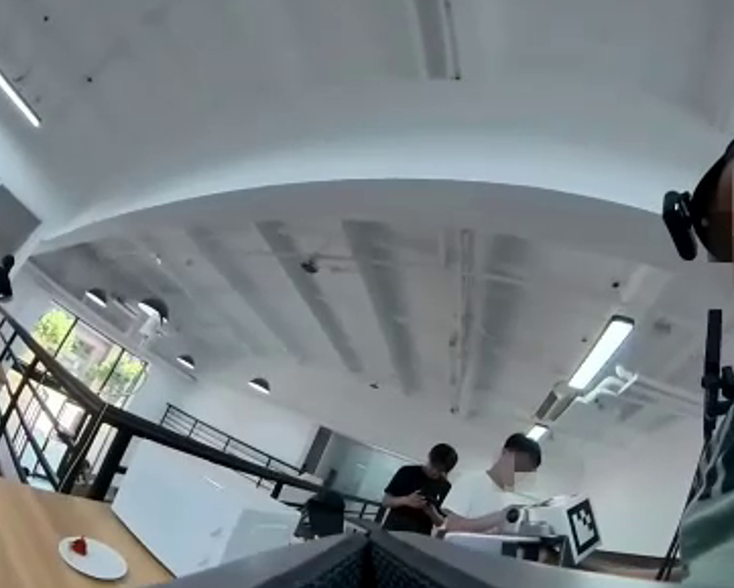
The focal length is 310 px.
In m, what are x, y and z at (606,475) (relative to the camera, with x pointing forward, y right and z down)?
(3.564, 3.906, 2.631)

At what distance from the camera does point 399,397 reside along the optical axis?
256.39 inches

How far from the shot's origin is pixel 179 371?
773.5 cm

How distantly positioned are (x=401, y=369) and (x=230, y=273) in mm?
3602

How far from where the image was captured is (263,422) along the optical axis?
6.709m

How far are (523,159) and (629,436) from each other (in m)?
4.661

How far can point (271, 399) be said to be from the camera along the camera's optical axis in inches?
276.20

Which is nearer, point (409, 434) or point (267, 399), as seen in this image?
point (409, 434)

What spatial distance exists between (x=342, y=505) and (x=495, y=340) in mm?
2757

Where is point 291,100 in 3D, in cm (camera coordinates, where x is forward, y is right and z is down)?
(245.1, -60.1, -163.5)

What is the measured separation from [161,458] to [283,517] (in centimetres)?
38.2

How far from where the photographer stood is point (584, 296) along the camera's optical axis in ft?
8.557

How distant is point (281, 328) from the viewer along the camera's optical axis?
21.215 feet

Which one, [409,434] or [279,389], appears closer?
[409,434]

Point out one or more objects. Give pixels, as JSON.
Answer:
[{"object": "strawberry", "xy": [78, 548]}]

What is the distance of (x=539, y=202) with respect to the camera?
971 mm

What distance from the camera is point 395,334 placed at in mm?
4969

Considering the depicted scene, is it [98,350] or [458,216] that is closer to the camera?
[458,216]
